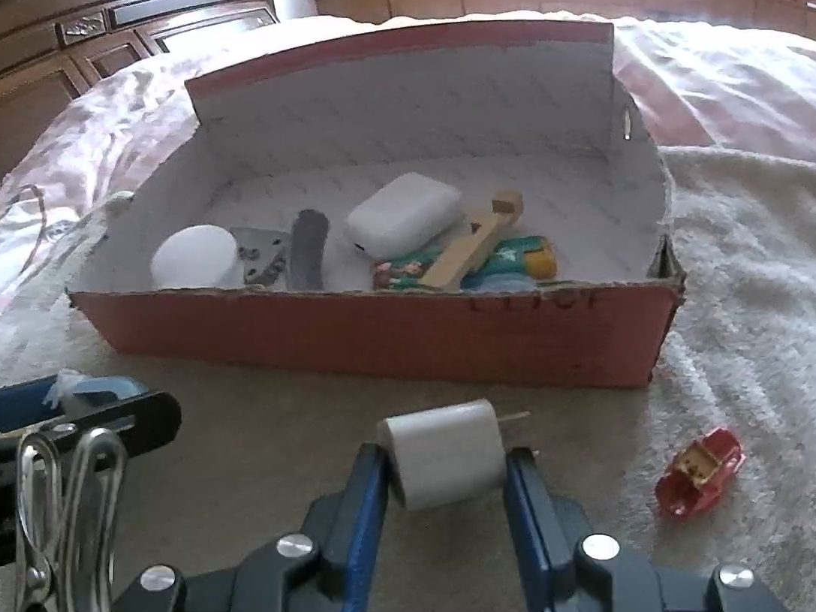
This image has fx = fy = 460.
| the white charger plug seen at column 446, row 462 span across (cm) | 2.8 |
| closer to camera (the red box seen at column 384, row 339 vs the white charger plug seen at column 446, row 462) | white charger plug |
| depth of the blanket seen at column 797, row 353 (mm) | 149 |
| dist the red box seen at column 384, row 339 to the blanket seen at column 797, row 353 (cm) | 16.7 |
